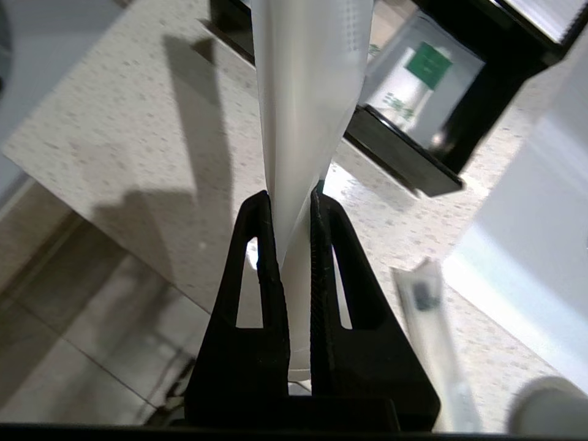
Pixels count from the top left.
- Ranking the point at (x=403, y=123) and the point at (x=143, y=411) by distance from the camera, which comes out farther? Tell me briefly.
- The point at (x=143, y=411).
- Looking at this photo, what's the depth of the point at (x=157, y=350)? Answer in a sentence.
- It's 104.8 cm away.
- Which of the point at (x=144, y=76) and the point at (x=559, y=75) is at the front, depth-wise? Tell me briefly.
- Should be the point at (x=144, y=76).
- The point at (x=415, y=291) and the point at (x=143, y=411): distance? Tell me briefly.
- Approximately 102.4 cm.
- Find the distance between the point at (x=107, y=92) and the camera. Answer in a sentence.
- I'd say 28.3 cm.
